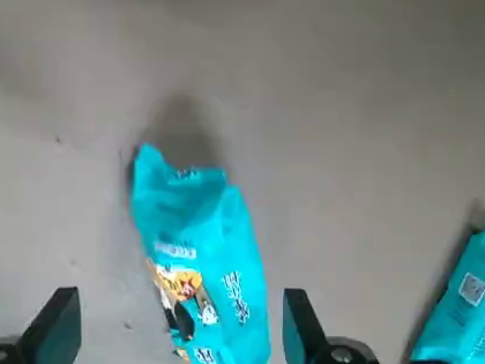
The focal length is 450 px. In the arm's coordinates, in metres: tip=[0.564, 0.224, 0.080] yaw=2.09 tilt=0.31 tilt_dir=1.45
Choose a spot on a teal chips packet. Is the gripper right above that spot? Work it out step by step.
Teal chips packet: pixel (201, 284)
Where the gripper would land: (169, 256)
Gap right in the picture: about 0.013 m
Gap up in the picture: about -0.016 m
Picture right, in the arm's axes = (cos(yaw), sin(yaw)) = (cos(2.09), sin(2.09)) = (-0.496, 0.868)
Picture up, in the arm's axes = (-sin(yaw), cos(yaw)) = (-0.868, -0.496)
Move = gap right * picture right + gap up * picture up = 0.013 * (-0.496, 0.868) + (-0.016) * (-0.868, -0.496) = (0.007, 0.019) m
Goal = tip + move = (0.564, 0.224) + (0.007, 0.019) = (0.571, 0.243) m
Distance to move = sqrt(0.007^2 + 0.019^2) = 0.02025 m
Lined up (within 0.02 m)? 0.02025 >= 0.02, so no
